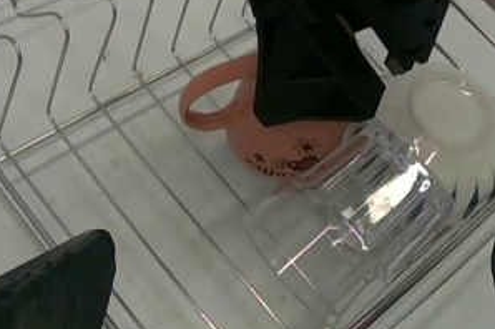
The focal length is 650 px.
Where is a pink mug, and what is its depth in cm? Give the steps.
Position in the image: (283, 150)
Edge pixels: (201, 75), (314, 161)
Apparent size = √((314 − 201)² + (161 − 75)²) = 142 px
Actual size ≈ 7.6 cm
Distance = focal length × actual size ÷ apparent size = 650 × 7.6 ÷ 142 = 34.8 cm
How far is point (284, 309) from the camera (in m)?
0.388
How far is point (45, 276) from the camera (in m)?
0.115
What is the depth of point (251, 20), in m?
0.488
